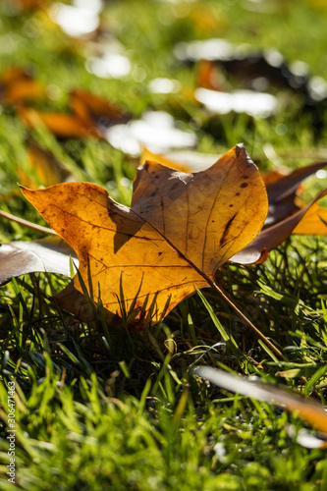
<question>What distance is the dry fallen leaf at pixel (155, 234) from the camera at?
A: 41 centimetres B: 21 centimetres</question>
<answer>A: 41 centimetres</answer>
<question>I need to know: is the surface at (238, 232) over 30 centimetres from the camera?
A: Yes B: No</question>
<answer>A: Yes</answer>
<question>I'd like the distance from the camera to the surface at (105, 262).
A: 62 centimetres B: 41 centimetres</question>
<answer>B: 41 centimetres</answer>
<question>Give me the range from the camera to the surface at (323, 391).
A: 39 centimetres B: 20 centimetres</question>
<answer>A: 39 centimetres</answer>
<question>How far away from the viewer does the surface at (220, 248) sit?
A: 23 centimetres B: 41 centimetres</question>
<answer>B: 41 centimetres</answer>
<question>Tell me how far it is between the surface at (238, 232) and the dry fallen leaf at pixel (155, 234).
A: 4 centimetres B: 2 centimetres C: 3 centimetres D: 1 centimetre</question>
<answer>A: 4 centimetres</answer>
